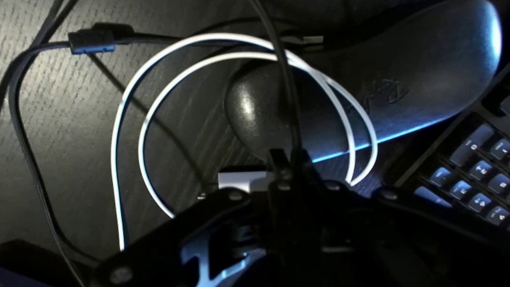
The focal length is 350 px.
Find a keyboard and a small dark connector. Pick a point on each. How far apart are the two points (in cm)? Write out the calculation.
Keyboard: pixel (461, 169), depth: about 24.6 cm
Small dark connector: pixel (90, 40), depth: about 20.5 cm
Gap in the image plane: about 26.0 cm
Depth gap = 24.6 - 20.5 = 4.1 cm
Straight-line distance = sqrt(gap in the image plane^2 + depth gap^2) = sqrt(26.0^2 + 4.1^2) = 26.3 cm
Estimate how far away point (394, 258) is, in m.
0.08
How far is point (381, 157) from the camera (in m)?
0.27
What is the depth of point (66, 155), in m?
0.26
